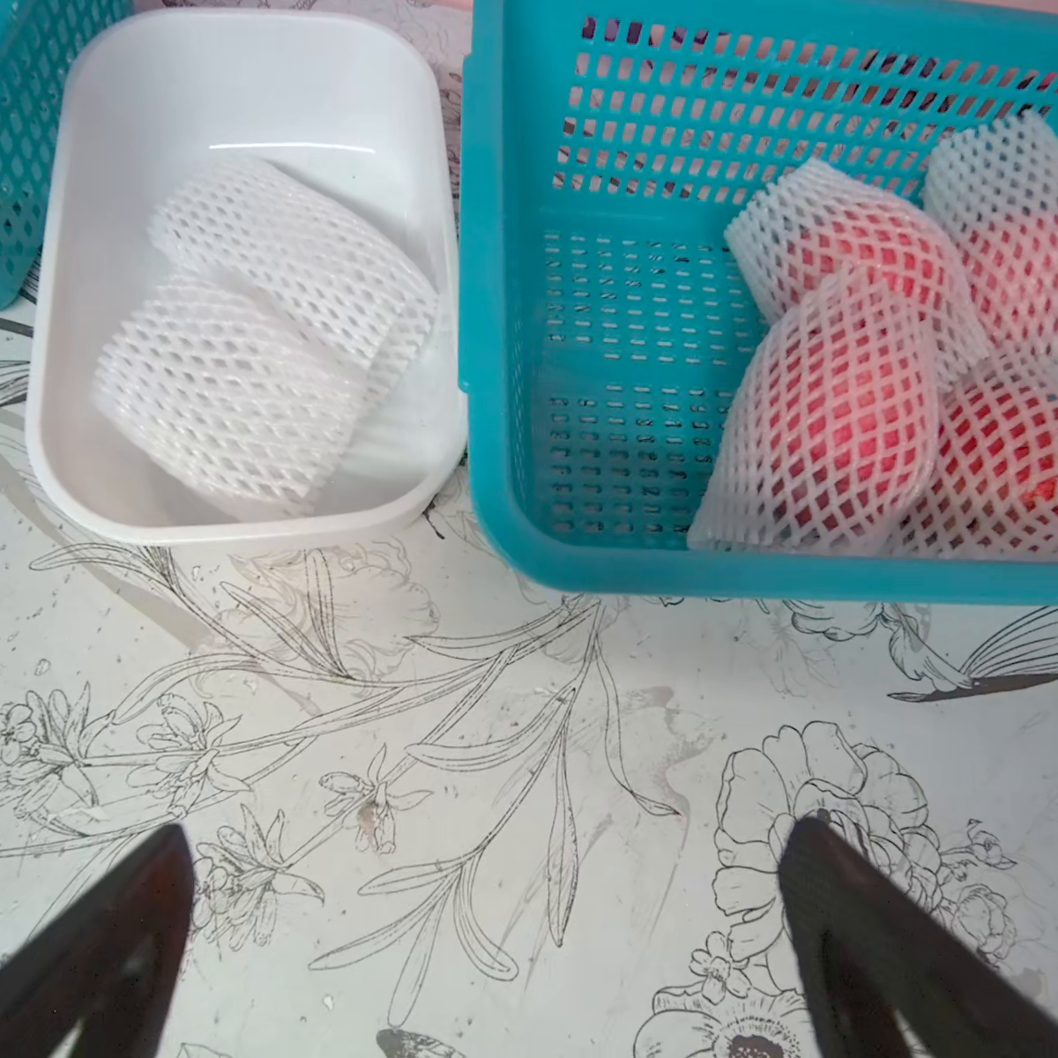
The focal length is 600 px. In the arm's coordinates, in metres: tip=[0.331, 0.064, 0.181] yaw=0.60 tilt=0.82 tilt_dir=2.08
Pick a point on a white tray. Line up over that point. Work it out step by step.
White tray: pixel (249, 75)
Spot straight below the gripper: (450, 794)
Offset right in the image ≈ -0.116 m
Offset up in the image ≈ 0.319 m
Image right, in the arm's axes = (cos(yaw), sin(yaw)) = (cos(0.60), sin(0.60)) = (0.825, 0.565)
Image up, in the arm's axes = (-sin(yaw), cos(yaw)) = (-0.565, 0.825)
Move = offset right * image right + offset up * image up = -0.116 * (0.825, 0.565) + 0.319 * (-0.565, 0.825) = (-0.276, 0.198) m
New position = tip + move = (0.331, 0.064) + (-0.276, 0.198) = (0.055, 0.262) m
Length of the move = sqrt((-0.276)^2 + 0.198^2) = 0.340 m
Lined up before moving (within 0.02 m)? 0.340 >= 0.02, so no
